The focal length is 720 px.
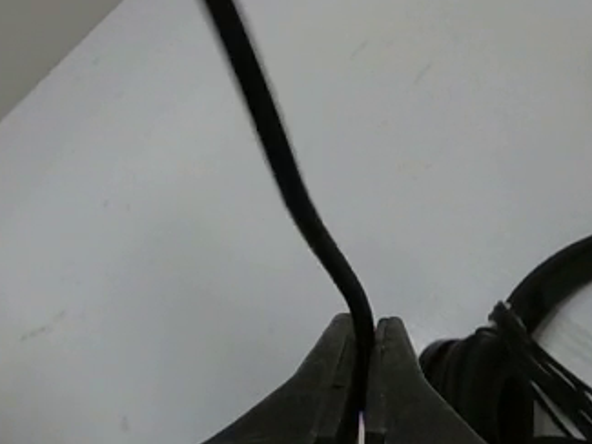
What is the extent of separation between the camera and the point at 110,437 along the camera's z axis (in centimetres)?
45.5

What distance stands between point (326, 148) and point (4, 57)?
0.37 metres

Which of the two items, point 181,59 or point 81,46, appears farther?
point 81,46

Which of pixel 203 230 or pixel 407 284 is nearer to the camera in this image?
pixel 407 284

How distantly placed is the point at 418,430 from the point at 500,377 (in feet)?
0.71

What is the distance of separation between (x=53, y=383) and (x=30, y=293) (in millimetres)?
90

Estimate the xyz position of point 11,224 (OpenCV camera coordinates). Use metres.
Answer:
(-0.232, 0.003, 0.626)

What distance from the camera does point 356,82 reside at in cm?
50.4

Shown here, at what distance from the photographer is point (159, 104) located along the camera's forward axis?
60.7 cm

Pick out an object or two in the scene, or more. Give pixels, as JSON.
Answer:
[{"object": "cable", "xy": [254, 84]}]

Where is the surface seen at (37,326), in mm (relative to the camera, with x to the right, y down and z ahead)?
(-184, 76, 543)

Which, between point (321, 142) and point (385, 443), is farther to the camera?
point (321, 142)

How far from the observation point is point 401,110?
18.46 inches

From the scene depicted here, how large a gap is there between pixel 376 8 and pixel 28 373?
362mm

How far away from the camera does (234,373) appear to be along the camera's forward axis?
429 millimetres

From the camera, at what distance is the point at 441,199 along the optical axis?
1.367 ft

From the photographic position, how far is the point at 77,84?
0.69 m

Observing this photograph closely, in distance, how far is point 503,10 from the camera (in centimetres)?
47.0
